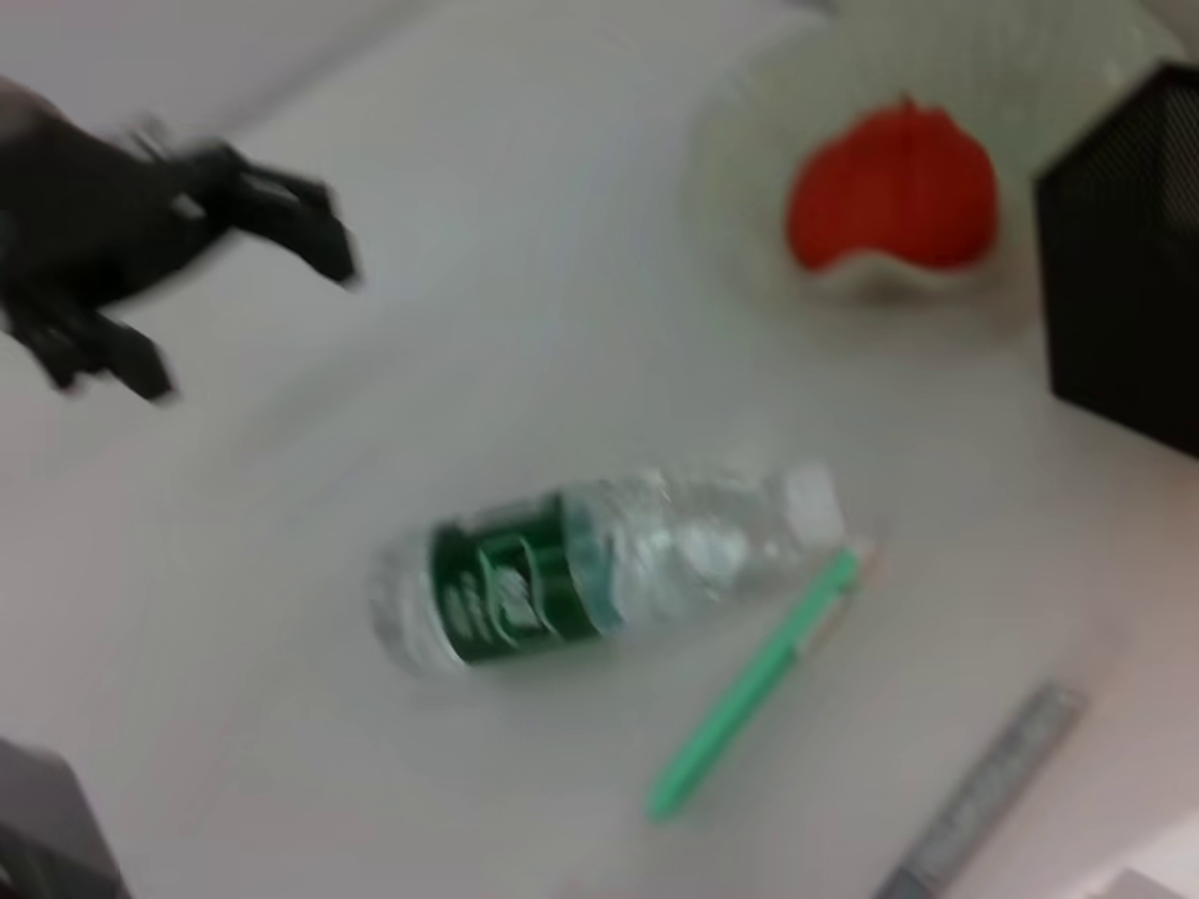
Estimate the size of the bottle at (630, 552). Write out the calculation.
Physical span ≈ 18.3 cm
Edges: (371, 609), (838, 508)
Span in the image = √((838 − 371)² + (609 − 508)²) = 478 px
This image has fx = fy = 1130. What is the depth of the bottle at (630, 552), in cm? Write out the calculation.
Distance = focal length × physical span ÷ span in the image = 1130 × 18.3 ÷ 478 = 43.3 cm
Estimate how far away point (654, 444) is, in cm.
49.7
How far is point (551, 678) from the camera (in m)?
0.436
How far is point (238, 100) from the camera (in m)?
0.869
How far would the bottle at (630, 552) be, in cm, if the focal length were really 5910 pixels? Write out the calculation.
Distance = focal length × physical span ÷ span in the image = 5910 × 18.3 ÷ 478 = 226.3 cm
